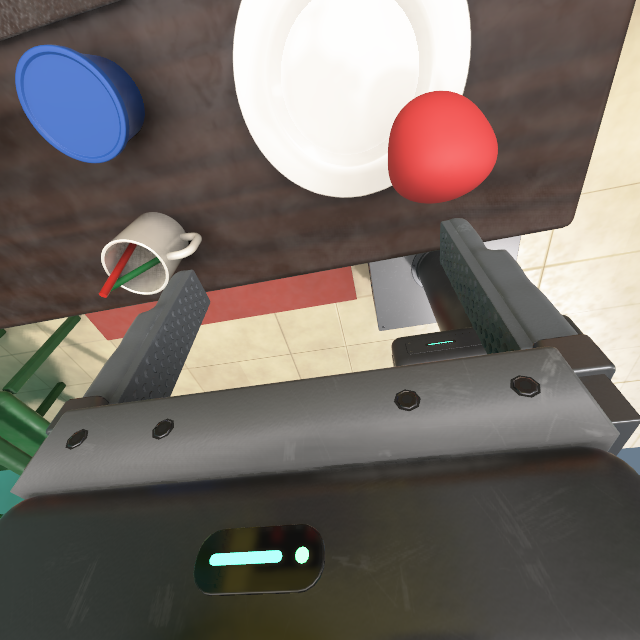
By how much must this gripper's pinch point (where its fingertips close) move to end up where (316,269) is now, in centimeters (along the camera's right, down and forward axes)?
(-0.3, -5.9, 40.1)

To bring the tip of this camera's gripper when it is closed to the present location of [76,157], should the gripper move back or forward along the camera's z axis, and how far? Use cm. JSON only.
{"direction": "forward", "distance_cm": 22.2}

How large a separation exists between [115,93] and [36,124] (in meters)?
0.099

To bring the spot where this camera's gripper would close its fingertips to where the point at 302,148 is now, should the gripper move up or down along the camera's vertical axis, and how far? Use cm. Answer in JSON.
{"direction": "up", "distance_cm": 19.3}

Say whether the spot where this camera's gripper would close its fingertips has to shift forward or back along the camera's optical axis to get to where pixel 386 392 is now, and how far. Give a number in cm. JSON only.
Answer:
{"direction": "back", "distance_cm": 8.8}

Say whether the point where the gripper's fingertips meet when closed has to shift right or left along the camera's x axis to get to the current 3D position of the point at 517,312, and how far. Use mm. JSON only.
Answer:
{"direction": "right", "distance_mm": 55}

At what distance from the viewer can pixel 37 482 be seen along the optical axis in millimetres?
66

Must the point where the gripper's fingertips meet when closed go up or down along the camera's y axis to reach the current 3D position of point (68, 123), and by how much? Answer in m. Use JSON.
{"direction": "up", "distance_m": 0.184}

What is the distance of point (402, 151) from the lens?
0.271 metres

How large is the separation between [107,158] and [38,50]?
98 mm

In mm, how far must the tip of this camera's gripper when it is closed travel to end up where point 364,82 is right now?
344

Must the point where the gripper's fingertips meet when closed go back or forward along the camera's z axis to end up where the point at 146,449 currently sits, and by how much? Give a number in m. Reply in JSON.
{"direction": "back", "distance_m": 0.086}

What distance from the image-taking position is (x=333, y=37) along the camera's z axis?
35.8 centimetres

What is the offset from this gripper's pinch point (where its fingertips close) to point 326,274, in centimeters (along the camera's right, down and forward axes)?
(3.0, -17.1, 128.2)

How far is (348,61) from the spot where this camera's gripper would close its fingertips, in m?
0.344

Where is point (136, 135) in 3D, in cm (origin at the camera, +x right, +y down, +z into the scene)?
(-23.6, -23.7, 42.7)

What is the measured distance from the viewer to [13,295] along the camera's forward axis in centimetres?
59.7

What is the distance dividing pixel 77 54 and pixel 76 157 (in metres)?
0.101

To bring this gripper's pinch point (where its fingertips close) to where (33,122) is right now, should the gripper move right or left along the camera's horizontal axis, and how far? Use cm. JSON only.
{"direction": "left", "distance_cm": 30.2}

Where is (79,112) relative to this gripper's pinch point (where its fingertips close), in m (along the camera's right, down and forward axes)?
(-0.249, -0.192, 0.195)
